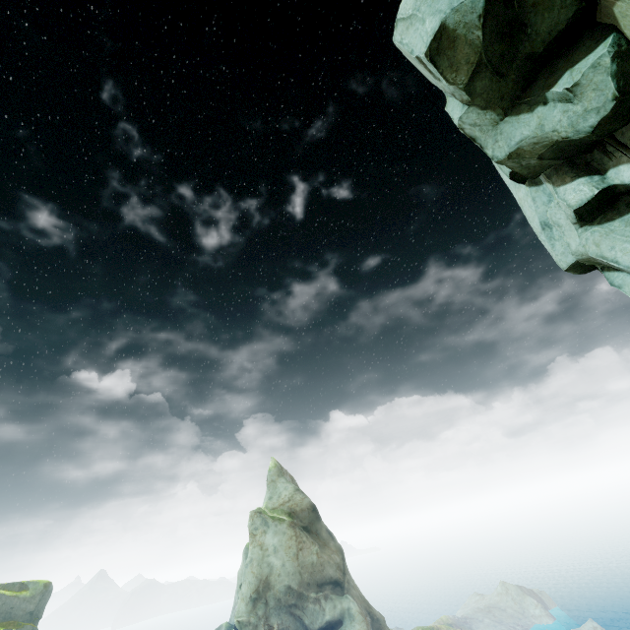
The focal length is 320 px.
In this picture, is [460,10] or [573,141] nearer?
[460,10]

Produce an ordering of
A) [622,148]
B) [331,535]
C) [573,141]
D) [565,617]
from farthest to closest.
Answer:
[565,617] → [331,535] → [573,141] → [622,148]

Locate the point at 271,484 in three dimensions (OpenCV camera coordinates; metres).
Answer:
(-6.16, 23.89, 44.31)

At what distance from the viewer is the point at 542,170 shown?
6.59m

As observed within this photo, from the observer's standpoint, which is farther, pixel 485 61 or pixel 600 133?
pixel 485 61

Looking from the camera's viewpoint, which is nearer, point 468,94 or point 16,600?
point 468,94

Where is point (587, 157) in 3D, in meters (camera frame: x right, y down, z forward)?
(5.16, -3.00, 5.97)

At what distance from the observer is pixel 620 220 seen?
5812 mm

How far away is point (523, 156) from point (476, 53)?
204 centimetres

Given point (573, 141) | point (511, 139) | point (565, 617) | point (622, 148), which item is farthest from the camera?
point (565, 617)

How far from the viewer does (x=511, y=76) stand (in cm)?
556

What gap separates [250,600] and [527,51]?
47.0m

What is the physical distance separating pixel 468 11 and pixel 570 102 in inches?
87.2

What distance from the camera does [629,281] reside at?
6.30 metres

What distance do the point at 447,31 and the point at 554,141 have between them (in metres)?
2.66

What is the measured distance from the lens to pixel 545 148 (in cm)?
583

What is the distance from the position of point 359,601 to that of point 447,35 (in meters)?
47.4

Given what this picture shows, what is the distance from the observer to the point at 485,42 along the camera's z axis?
5.23 metres

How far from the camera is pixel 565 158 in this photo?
6.03m

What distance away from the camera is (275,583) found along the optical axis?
3503 cm

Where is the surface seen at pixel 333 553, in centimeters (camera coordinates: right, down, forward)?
(223, 2918, 3850)

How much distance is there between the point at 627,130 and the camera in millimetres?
5184

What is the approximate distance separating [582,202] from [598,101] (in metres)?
1.75
